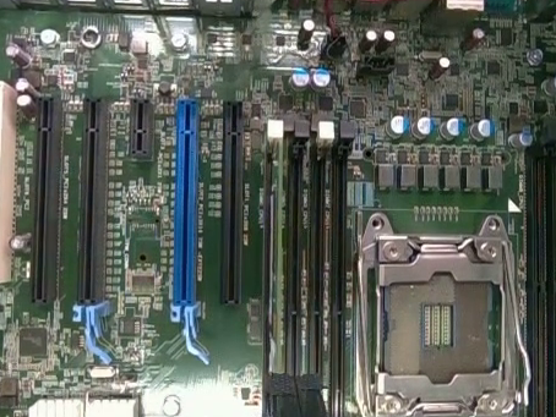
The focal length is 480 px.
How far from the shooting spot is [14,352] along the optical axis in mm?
212

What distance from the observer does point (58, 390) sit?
0.697 feet

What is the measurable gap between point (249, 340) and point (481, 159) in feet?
0.46

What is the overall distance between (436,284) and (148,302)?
0.436ft

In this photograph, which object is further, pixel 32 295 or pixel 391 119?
pixel 391 119

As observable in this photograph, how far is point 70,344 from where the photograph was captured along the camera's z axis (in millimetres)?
214

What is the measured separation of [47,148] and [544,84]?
238 millimetres

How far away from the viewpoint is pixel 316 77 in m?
0.22

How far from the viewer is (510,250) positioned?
0.752 feet

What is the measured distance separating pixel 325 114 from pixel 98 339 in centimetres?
14.6

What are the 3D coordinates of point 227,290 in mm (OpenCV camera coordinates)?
(-23, 37, 217)

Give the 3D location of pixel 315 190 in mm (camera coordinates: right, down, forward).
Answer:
(17, -8, 224)

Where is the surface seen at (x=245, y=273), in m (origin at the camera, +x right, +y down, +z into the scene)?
(-0.015, 0.030, 0.221)

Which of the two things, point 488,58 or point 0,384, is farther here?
point 488,58

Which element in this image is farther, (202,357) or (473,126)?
(473,126)

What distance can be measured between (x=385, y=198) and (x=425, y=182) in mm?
20

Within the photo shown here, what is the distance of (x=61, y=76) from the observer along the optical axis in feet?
0.72

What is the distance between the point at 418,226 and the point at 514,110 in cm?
7.5

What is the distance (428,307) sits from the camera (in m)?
0.23

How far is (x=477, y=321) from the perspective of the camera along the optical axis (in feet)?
0.74

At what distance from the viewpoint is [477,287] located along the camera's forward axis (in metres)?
0.23
